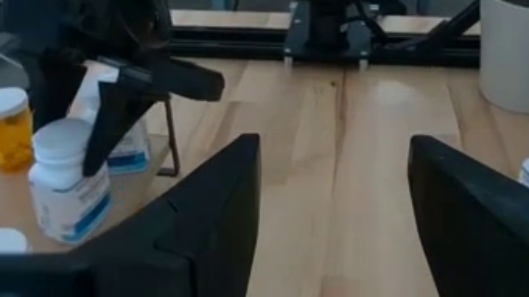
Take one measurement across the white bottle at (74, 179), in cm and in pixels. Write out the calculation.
Real size ≈ 5.2 cm
Edge pixels: (32, 188), (106, 173)
Apparent size = √((106 - 32)² + (188 - 173)²) = 76 px
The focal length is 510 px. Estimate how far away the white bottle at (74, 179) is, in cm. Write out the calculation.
Depth = focal length · real size / apparent size = 510 · 5.2 / 76 = 34.9 cm
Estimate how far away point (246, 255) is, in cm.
8.8
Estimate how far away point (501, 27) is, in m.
0.571
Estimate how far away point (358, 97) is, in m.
0.652
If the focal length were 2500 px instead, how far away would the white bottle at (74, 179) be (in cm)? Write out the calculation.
Depth = focal length · real size / apparent size = 2500 · 5.2 / 76 = 171.1 cm
